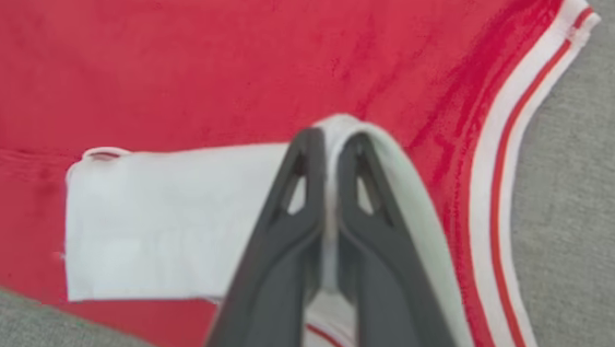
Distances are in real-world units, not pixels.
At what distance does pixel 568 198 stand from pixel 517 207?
0.019 metres

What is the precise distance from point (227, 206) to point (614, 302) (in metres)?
0.138

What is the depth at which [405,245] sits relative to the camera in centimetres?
7.6

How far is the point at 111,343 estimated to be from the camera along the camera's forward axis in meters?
0.213

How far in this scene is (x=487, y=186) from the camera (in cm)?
19.5

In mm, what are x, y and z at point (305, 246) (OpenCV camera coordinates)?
(0, 10, 78)

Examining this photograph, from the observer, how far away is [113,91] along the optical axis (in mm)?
237

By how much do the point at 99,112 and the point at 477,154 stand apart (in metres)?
0.160

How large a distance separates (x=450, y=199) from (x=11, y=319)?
179 mm

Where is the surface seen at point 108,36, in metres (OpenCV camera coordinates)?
(-0.092, -0.064, 0.246)

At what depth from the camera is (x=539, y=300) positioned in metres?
0.189

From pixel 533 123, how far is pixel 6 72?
0.236m

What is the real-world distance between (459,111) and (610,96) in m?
0.061

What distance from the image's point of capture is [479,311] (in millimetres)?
185

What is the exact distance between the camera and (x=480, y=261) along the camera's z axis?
190 millimetres

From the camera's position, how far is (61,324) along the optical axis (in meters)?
0.218

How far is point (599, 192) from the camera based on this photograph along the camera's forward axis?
0.194m

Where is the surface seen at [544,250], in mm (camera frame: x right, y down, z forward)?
(85, 27, 192)
